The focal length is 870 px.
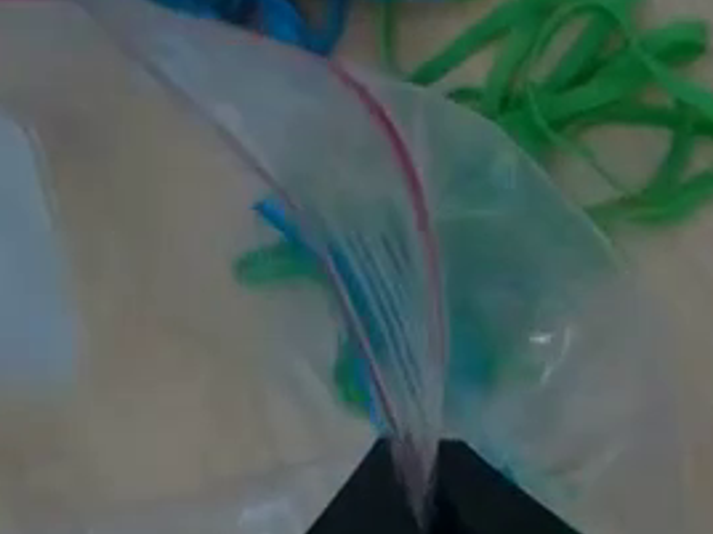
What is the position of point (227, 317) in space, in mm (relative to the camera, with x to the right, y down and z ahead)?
(-42, 17, 280)

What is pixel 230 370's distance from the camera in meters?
0.278

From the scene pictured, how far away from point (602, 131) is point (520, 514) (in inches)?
7.37

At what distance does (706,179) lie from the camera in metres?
0.240

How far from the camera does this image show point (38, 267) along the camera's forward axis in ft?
0.991

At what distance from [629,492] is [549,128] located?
0.104 metres

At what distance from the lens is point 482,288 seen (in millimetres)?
248

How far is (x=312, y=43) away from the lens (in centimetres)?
27.5

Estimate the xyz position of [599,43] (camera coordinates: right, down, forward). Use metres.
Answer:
(0.067, -0.061, 0.245)

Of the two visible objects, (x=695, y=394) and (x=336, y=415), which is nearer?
(x=695, y=394)

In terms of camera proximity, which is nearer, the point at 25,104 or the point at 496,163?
the point at 496,163

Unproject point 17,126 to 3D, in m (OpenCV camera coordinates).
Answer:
(-0.121, -0.050, 0.308)

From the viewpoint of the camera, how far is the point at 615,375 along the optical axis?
9.64 inches

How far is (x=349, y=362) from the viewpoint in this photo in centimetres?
26.7

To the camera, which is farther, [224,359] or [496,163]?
[224,359]

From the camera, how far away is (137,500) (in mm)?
284

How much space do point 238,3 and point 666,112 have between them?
0.131 meters

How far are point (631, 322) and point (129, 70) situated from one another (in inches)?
7.19

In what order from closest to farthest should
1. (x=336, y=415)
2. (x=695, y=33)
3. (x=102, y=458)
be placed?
(x=695, y=33), (x=336, y=415), (x=102, y=458)

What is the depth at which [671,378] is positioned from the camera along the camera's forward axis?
0.241 meters

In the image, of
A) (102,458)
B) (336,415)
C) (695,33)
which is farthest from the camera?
(102,458)

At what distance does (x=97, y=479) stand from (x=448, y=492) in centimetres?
23.4

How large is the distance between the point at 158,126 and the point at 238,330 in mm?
75
